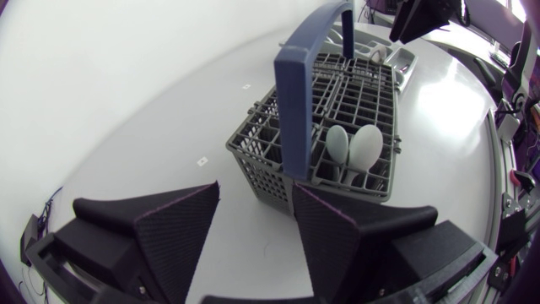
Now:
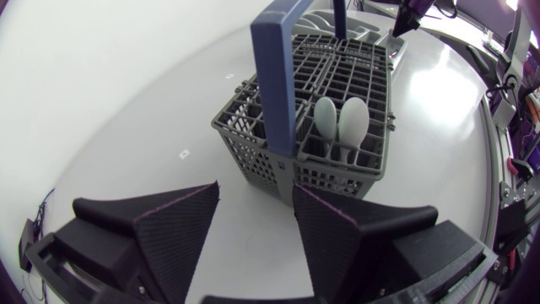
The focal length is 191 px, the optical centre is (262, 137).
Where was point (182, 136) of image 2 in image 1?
[194, 144]
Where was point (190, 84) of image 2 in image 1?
[203, 93]
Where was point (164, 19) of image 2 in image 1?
[179, 27]
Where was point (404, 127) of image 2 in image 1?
[412, 140]
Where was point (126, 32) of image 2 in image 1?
[140, 37]
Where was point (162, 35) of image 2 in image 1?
[176, 42]
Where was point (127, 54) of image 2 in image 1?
[141, 59]
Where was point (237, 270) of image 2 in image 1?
[245, 278]
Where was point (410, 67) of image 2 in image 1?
[419, 81]
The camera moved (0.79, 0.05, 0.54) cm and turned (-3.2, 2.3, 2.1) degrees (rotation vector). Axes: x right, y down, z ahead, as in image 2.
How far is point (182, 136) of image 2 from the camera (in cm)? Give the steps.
Match in image 1: (194, 144)
Lens distortion: small
With the camera's turn undone = (194, 144) rotated by (3.2, -2.3, -2.1) degrees = (185, 136)
Shift in x = 185 - 182 = 3 px, too small to triangulate
Estimated depth ≈ 34.6 cm
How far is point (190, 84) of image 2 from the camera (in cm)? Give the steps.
Match in image 1: (203, 93)
Lens distortion: too large to triangulate
Estimated depth ≈ 47.3 cm
